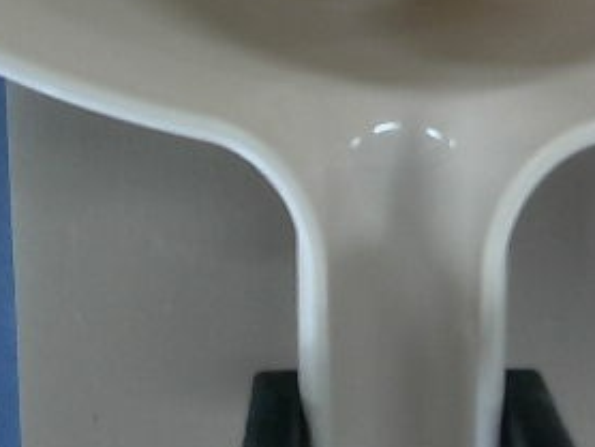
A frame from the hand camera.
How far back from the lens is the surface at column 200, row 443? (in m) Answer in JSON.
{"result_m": 0.294}
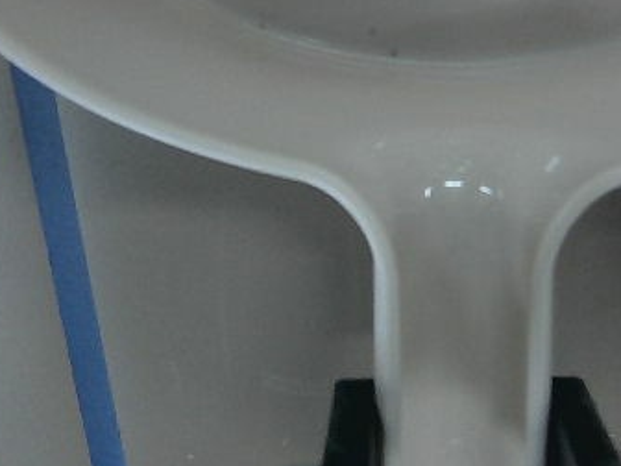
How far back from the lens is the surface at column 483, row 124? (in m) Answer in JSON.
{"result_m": 0.161}
